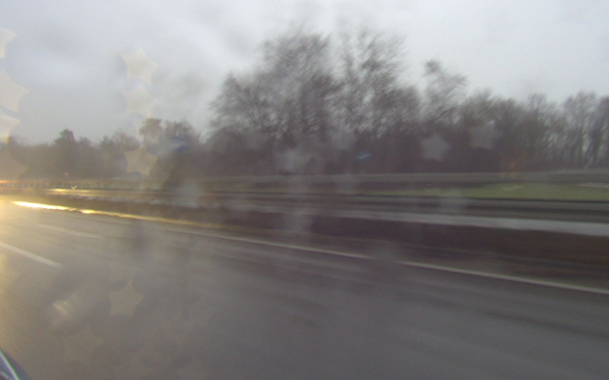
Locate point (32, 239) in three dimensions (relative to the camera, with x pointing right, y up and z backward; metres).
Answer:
(-6.83, -1.20, -10.17)

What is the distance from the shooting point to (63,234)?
10866 millimetres

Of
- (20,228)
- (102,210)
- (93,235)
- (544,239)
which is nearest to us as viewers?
(544,239)

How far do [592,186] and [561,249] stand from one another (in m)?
1.23

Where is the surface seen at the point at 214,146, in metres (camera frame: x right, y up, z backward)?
(-3.46, 1.65, -15.23)

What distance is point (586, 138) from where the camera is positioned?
20.4 ft

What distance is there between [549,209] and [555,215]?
151mm

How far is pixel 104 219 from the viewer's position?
50.0ft

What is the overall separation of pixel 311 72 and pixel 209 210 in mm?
12135

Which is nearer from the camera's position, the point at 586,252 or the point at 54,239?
the point at 586,252

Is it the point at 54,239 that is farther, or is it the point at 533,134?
the point at 54,239

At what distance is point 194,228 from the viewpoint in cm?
1198

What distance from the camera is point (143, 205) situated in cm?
1781

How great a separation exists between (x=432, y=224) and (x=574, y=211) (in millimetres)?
3007

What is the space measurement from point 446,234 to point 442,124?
89.7 inches

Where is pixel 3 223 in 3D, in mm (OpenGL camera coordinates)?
(-10298, -1107, -13909)

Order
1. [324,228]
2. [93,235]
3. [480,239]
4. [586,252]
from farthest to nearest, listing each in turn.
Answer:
[93,235], [324,228], [480,239], [586,252]

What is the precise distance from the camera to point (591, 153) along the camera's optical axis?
252 inches

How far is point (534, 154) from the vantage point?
274 inches

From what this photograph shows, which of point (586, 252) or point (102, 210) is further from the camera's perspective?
point (102, 210)

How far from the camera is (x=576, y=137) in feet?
21.4

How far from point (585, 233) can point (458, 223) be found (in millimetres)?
3282

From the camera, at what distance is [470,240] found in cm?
723
